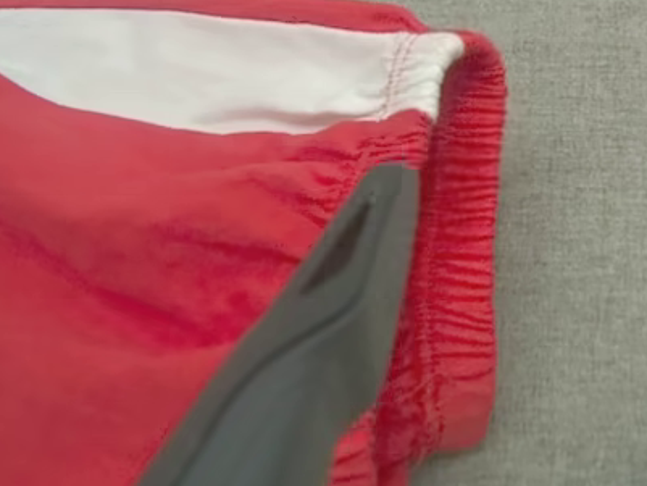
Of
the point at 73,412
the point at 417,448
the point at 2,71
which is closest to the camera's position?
the point at 417,448

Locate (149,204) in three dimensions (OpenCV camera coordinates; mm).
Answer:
(-36, -9, 194)

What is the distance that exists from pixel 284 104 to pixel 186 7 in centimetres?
6.0

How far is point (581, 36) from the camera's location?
23.2cm

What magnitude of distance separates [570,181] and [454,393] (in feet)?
0.221

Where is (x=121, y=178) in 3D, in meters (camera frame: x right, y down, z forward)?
(-0.045, -0.016, 0.206)

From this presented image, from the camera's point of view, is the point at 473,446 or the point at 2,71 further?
the point at 2,71

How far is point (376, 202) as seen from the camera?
99mm

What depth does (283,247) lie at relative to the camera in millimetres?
175

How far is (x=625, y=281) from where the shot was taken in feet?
0.605

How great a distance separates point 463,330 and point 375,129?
0.048 m

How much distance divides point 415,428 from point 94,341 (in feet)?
0.255

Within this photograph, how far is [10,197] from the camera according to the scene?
0.712 ft

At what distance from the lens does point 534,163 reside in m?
0.210

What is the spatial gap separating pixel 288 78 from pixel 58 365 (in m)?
0.082

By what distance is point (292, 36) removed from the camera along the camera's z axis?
21.4cm

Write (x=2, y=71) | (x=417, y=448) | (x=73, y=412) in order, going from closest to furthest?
(x=417, y=448)
(x=73, y=412)
(x=2, y=71)

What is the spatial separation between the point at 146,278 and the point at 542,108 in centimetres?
11.0

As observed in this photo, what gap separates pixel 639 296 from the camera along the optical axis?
0.182 m

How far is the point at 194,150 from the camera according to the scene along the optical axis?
0.208 m

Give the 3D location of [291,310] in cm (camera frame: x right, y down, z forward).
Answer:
(-0.3, 0.7, 8.7)
